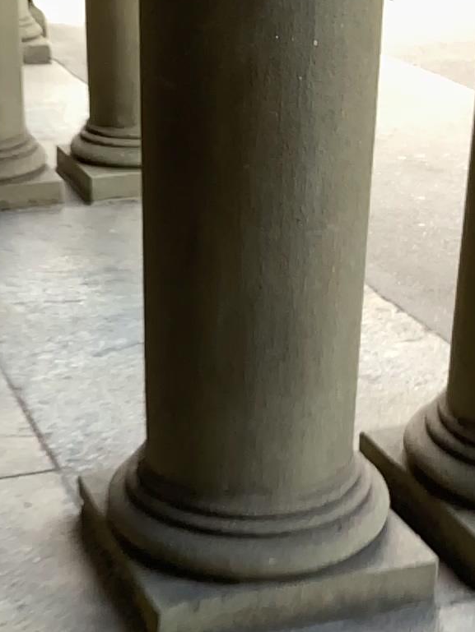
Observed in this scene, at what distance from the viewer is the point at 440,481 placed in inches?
108

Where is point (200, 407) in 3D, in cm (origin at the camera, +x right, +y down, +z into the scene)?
(-7, 17, 241)

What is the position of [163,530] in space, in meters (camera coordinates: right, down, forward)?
(-0.14, 0.40, 2.44)

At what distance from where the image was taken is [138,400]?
333 cm

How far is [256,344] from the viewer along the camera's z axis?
7.59ft

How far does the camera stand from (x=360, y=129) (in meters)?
2.27

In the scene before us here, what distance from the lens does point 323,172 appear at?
2.25 meters

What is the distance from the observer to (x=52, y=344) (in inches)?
149

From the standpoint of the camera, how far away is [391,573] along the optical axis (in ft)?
8.36

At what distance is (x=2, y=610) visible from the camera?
2.51m

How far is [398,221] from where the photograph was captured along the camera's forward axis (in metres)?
4.74
